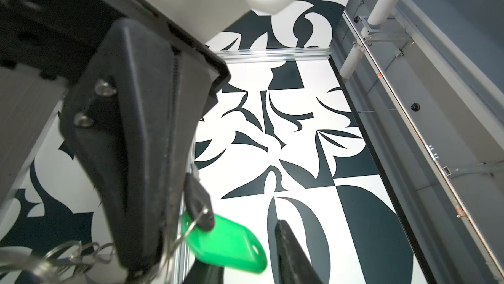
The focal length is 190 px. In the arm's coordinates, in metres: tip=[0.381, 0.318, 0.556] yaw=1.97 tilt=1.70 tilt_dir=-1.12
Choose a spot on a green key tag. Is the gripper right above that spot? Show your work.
Green key tag: pixel (228, 247)
Going straight down, the gripper lands at: (250, 229)
Error right in the picture: about 0.020 m (measured in the arm's xy plane; from this camera angle, the point appears left of the landing spot)
Error up in the picture: about -0.018 m
Picture right, in the arm's axes = (cos(yaw), sin(yaw)) = (cos(1.97), sin(1.97)) = (-0.389, 0.921)
Picture up, in the arm's axes = (-sin(yaw), cos(yaw)) = (-0.921, -0.389)
Move = error right * picture right + error up * picture up = 0.020 * (-0.389, 0.921) + (-0.018) * (-0.921, -0.389) = (0.009, 0.025) m
Target = tip + move = (0.381, 0.318) + (0.009, 0.025) = (0.390, 0.343) m
Distance to move = sqrt(0.009^2 + 0.025^2) = 0.027 m
Lined up (within 0.02 m)? 0.027 >= 0.02, so no
